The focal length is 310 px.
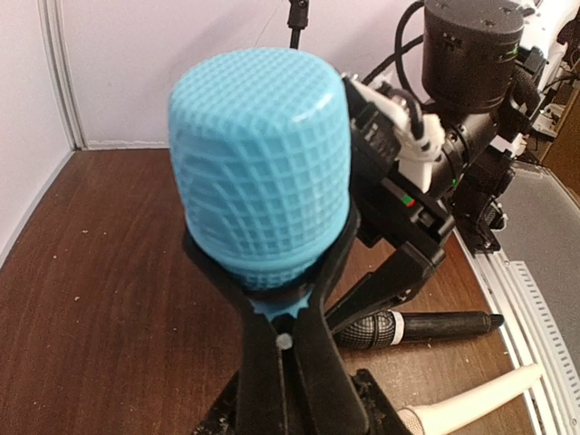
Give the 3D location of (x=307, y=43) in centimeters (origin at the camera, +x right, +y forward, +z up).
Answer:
(1.7, 47.3, 32.2)

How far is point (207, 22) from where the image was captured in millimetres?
428

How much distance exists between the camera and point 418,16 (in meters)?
0.43

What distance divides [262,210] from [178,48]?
537 millimetres

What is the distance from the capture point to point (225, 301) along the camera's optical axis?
329 mm

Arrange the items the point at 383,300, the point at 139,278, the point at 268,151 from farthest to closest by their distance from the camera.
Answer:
the point at 139,278
the point at 383,300
the point at 268,151

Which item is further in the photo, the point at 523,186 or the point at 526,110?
the point at 523,186

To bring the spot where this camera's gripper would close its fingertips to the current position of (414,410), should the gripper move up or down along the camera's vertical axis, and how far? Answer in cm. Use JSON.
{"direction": "down", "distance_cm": 11.2}

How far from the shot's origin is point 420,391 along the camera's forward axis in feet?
0.91

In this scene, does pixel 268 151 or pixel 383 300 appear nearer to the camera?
pixel 268 151

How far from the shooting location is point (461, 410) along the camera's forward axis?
23.1 centimetres

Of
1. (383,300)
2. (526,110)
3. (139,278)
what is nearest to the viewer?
(383,300)

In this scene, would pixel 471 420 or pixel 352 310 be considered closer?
pixel 352 310

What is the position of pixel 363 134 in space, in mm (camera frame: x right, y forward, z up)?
(21, 95, 30)

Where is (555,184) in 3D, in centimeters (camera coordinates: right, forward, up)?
(75.9, 67.2, 12.5)

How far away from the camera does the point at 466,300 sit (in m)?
0.37

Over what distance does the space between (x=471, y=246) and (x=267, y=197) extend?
464 mm

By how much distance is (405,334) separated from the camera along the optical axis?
0.29 metres

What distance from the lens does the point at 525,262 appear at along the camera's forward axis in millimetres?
430

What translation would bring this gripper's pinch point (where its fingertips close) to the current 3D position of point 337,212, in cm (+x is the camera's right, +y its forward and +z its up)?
(1.0, -0.8, 5.7)

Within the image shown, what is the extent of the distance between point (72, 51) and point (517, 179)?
3.407ft

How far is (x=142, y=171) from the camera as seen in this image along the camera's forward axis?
0.47 m

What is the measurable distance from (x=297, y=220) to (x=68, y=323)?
34.8 cm

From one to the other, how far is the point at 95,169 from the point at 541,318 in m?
0.79

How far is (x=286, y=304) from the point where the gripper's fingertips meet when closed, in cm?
2.9

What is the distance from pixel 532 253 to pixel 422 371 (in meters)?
0.35

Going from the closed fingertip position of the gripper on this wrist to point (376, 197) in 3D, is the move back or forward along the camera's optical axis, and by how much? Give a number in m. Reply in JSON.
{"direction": "forward", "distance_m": 0.057}
